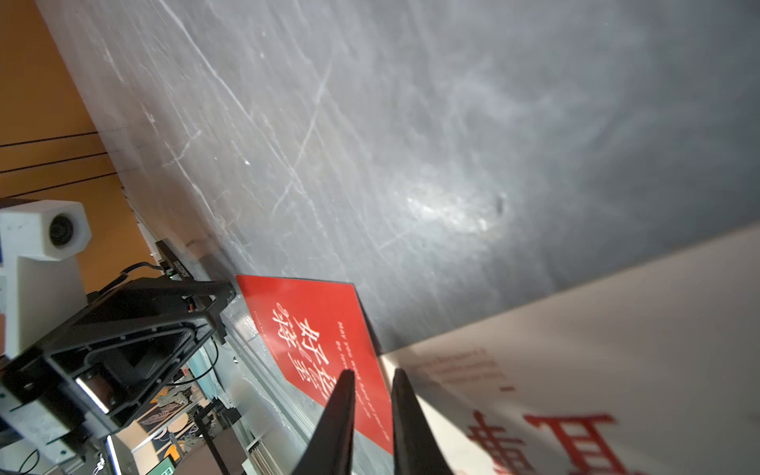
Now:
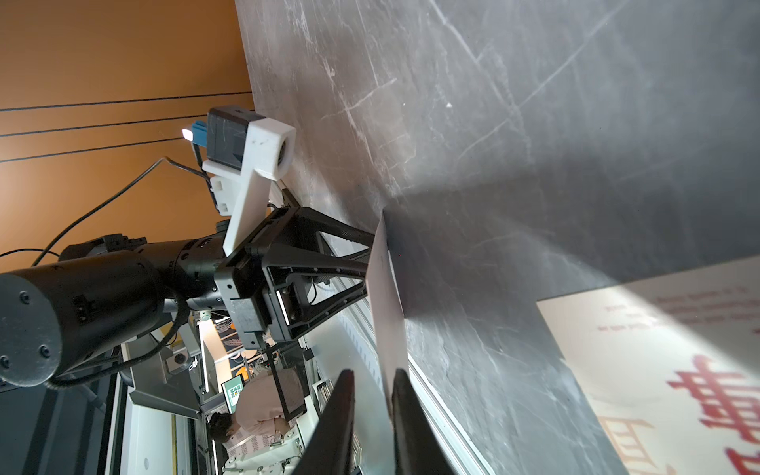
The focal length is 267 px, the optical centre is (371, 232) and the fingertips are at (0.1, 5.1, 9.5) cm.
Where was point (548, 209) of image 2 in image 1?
[346, 272]
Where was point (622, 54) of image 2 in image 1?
[343, 122]
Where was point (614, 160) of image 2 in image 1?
[371, 227]
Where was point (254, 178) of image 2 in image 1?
[25, 265]
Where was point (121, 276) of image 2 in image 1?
out of view
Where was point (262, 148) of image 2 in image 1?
[22, 231]
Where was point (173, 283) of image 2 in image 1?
out of view
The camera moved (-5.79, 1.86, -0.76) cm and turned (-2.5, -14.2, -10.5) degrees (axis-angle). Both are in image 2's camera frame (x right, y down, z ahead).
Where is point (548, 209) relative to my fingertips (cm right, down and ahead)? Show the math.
Match in image 1: (346, 272)
Lens distortion: small
Corrected for the turn = (346, 272) rotated by (2.5, 14.2, 10.5) degrees = (406, 261)
Parallax in x = 406 - 548 = -142 px
Pixels from centre = 406 - 371 = 35 px
Depth = (focal length * move right - pixels from centre * move ahead) / parallax = (267 * (-5.79) - 35 * (-0.76)) / (-142) = (-1545.93 - (-26.6)) / (-142) = -1519.33 / (-142) = 10.7 cm
Right of the camera = (x - centre x) * depth / focal length = (548 - 371) * 10.7 / 267 = 7.1 cm
Down from the camera = (y - centre y) * depth / focal length = (209 - 232) * 10.7 / 267 = -0.9 cm
Offset = (right, down, depth) - fingertips = (7.1, -0.9, 10.7) - (0.1, 5.1, 9.5) = (7.0, -6.0, 1.2) cm
Would the fingertips close on that exact spot? no
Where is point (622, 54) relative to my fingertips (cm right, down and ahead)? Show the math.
Match in image 1: (343, 122)
Lens distortion: small
Corrected for the turn = (343, 122) rotated by (2.5, 14.2, 10.5) degrees = (432, 109)
Parallax in x = 432 - 622 = -190 px
Pixels from centre = 432 - 371 = 61 px
Depth = (focal length * move right - pixels from centre * move ahead) / parallax = (267 * (-5.79) - 61 * (-0.76)) / (-190) = (-1545.93 - (-46.36)) / (-190) = -1499.57 / (-190) = 7.9 cm
Right of the camera ≈ 7.4 cm
Down from the camera ≈ -4.9 cm
Offset = (right, down, depth) - fingertips = (7.4, -4.9, 7.9) - (0.1, 5.1, 9.5) = (7.3, -10.0, -1.6) cm
Would the fingertips close on that exact spot? no
